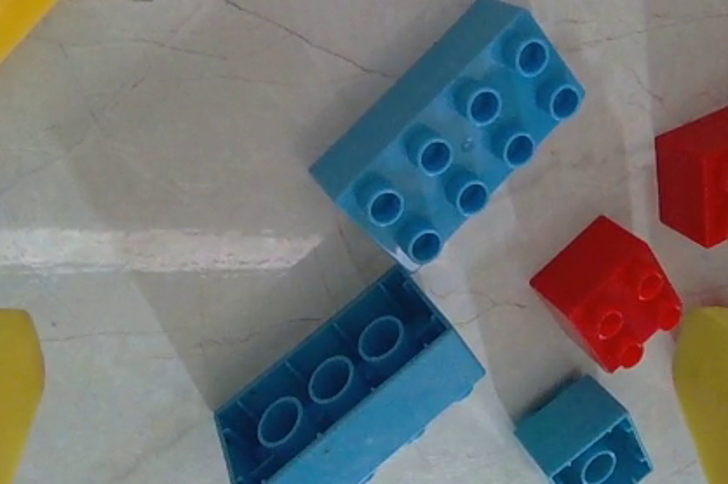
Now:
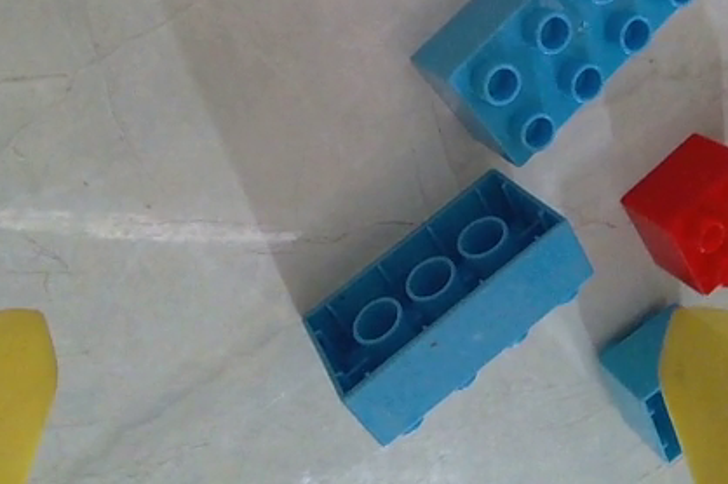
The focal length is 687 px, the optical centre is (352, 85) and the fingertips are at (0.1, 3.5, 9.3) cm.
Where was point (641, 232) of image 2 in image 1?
[550, 311]
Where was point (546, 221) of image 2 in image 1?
[436, 327]
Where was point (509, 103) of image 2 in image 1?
[393, 223]
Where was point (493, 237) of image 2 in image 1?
[390, 339]
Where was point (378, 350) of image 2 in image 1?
[277, 455]
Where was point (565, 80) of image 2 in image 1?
[451, 196]
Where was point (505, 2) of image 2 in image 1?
[390, 125]
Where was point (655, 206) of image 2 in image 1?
[560, 290]
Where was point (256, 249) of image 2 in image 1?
[164, 355]
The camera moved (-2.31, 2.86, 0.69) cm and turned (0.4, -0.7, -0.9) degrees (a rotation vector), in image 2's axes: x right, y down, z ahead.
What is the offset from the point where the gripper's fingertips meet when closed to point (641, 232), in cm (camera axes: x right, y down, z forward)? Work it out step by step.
Match in image 1: (550, 311)
Lens distortion: small
With the camera's turn undone = (550, 311) rotated by (-0.4, 0.7, 0.9) degrees = (556, 320)
Parallax in y = 320 − 232 = 88 px
Pixels from centre = 320 − 85 = 235 px
Depth = (focal length × move down − pixels from centre × move ahead) / parallax = (687 × 2.86 − 235 × 0.69) / 88 = (1964.82 − 162.15) / 88 = 1802.67 / 88 = 20.5 cm
Right of the camera = (x − centre x) × depth / focal length = (641 − 352) × 20.5 / 687 = 8.6 cm
Down from the camera = (y − centre y) × depth / focal length = (232 − 85) × 20.5 / 687 = 4.4 cm
From the fingertips = (right, down, depth) − fingertips = (8.6, 4.4, 20.5) − (0.1, 3.5, 9.3) = (8.5, 0.9, 11.2) cm
Is that point where the fingertips would close? no
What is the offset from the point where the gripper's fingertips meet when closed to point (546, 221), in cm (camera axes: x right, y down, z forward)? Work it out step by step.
Match in image 1: (436, 327)
Lens distortion: small
With the camera's turn undone = (436, 327) rotated by (-0.4, 0.7, 0.9) degrees = (441, 334)
Parallax in y = 334 − 221 = 113 px
Pixels from centre = 334 − 85 = 249 px
Depth = (focal length × move down − pixels from centre × move ahead) / parallax = (687 × 2.86 − 249 × 0.69) / 113 = (1964.82 − 171.81) / 113 = 1793.01 / 113 = 15.9 cm
Right of the camera = (x − centre x) × depth / focal length = (546 − 352) × 15.9 / 687 = 4.5 cm
Down from the camera = (y − centre y) × depth / focal length = (221 − 85) × 15.9 / 687 = 3.1 cm
From the fingertips = (right, down, depth) − fingertips = (4.5, 3.1, 15.9) − (0.1, 3.5, 9.3) = (4.4, -0.4, 6.6) cm
Is that point where the fingertips would close? no
